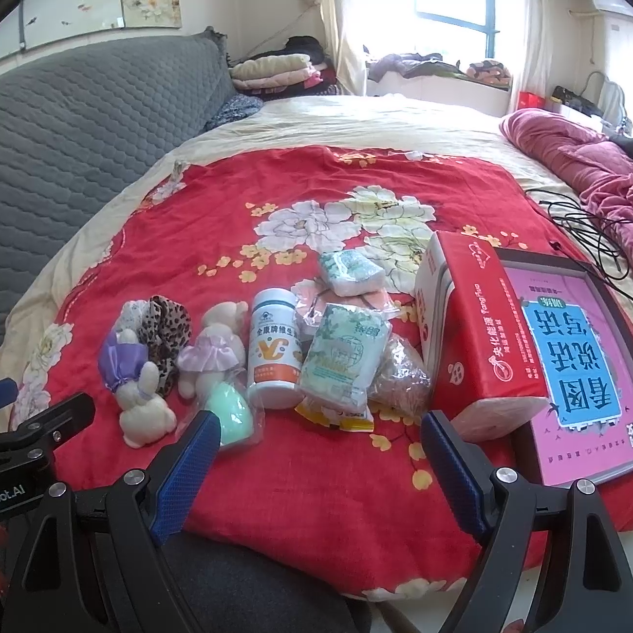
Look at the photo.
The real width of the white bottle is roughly 4.5cm.
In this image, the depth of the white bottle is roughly 25.1cm.
